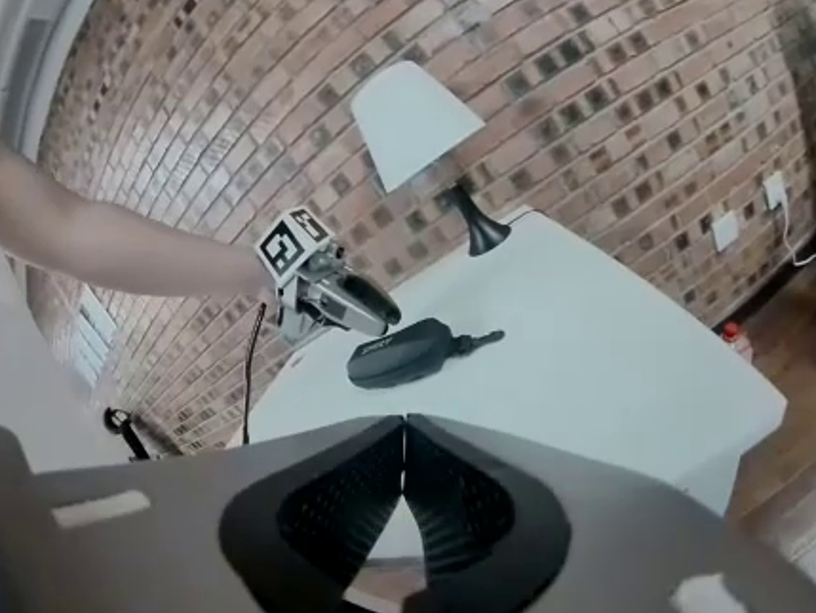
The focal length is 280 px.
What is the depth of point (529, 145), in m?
0.57
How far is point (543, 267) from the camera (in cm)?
35.6
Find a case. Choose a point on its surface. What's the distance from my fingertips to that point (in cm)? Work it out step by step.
Where the fingertips would meet: at (386, 412), depth ~ 10.7 cm
Case: at (406, 355), depth ~ 31.3 cm
Ahead = object depth - fingertip depth = 31.3 - 10.7 = 20.6 cm
Right of the fingertips ~ 0.9 cm
Down from the fingertips ~ 3.3 cm
Distance = sqrt(ahead**2 + right**2 + down**2) = sqrt(20.6**2 + 0.9**2 + 3.3**2) = 20.9 cm
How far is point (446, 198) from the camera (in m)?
0.65
